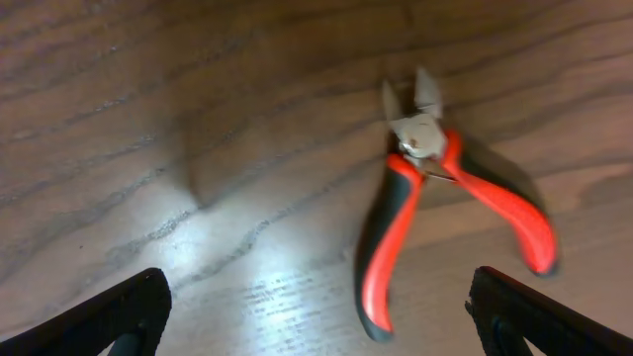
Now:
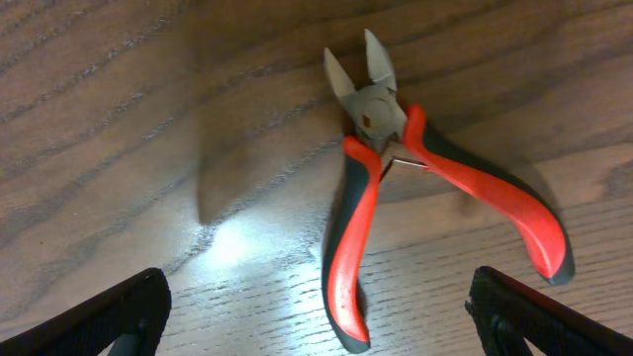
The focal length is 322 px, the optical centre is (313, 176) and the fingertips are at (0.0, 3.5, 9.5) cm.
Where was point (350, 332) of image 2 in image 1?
[380, 324]
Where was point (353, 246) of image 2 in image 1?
[390, 250]
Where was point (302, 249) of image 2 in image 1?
[336, 251]
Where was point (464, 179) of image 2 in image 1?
[486, 192]
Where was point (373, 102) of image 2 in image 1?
[420, 126]
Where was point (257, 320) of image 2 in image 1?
[287, 316]
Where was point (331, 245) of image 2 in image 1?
[365, 248]
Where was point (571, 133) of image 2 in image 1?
[562, 156]
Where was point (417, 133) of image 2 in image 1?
[455, 154]
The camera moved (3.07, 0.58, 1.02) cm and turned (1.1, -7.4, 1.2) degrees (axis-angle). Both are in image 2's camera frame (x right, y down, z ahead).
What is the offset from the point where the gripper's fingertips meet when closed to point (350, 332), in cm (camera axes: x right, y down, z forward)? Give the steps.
Same point in image 1: (380, 324)
Lens distortion: small
Corrected for the turn = (380, 324) rotated by (-1.1, 7.4, -1.2) degrees = (429, 335)
Parallax in x = 429 - 350 = 79 px
Pixels from centre = 429 - 313 = 116 px
Depth = (focal length * move right - pixels from centre * move ahead) / parallax = (322 * 3.07 - 116 * 1.02) / 79 = (988.54 - 118.32) / 79 = 870.22 / 79 = 11.0 cm
Right of the camera = (x - centre x) * depth / focal length = (350 - 313) * 11.0 / 322 = 1.3 cm
Down from the camera = (y - centre y) * depth / focal length = (332 - 176) * 11.0 / 322 = 5.3 cm
Offset = (right, down, depth) - fingertips = (1.3, 5.3, 11.0) - (0.0, 3.5, 9.5) = (1.3, 1.8, 1.5) cm
Would closing now pinch that exact spot? no
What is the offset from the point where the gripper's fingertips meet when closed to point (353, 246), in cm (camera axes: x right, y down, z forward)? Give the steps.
Same point in image 1: (390, 250)
Lens distortion: small
Corrected for the turn = (390, 250) rotated by (-1.1, 7.4, -1.2) degrees = (438, 258)
Parallax in x = 438 - 353 = 85 px
Pixels from centre = 438 - 313 = 125 px
Depth = (focal length * move right - pixels from centre * move ahead) / parallax = (322 * 3.07 - 125 * 1.02) / 85 = (988.54 - 127.5) / 85 = 861.04 / 85 = 10.1 cm
Right of the camera = (x - centre x) * depth / focal length = (353 - 313) * 10.1 / 322 = 1.3 cm
Down from the camera = (y - centre y) * depth / focal length = (246 - 176) * 10.1 / 322 = 2.2 cm
Offset = (right, down, depth) - fingertips = (1.3, 2.2, 10.1) - (0.0, 3.5, 9.5) = (1.3, -1.3, 0.6) cm
Would closing now pinch that exact spot? maybe
